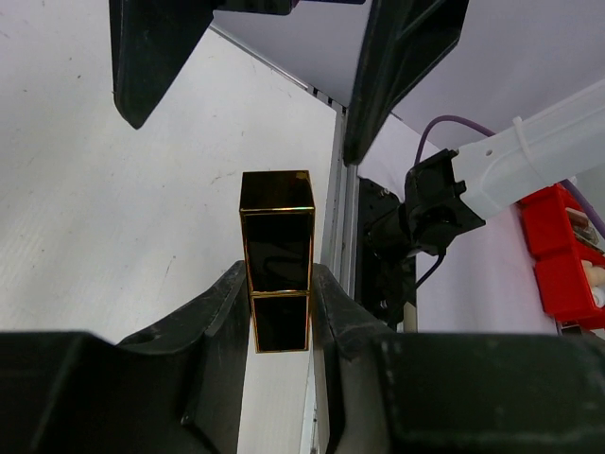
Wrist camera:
Depth check: which is nearer the camera, the spot at pixel (64,219) or the spot at pixel (99,101)?
the spot at pixel (64,219)

how far is the spot at pixel (262,96) from the spot at pixel (16,102) in real life
Give it in inches.
10.9in

Which of the spot at pixel (16,102) or the spot at pixel (450,307) is the shorter distance from the camera?
the spot at pixel (16,102)

Need the closer of the spot at pixel (374,157) and the spot at pixel (324,200) to the camera.
the spot at pixel (324,200)

Camera-to-spot at pixel (262,96) range? Give it in inches.
19.6in

What's the length of the vector from the spot at pixel (450,307) to the spot at pixel (99,101)? Give it in inches.
19.9in

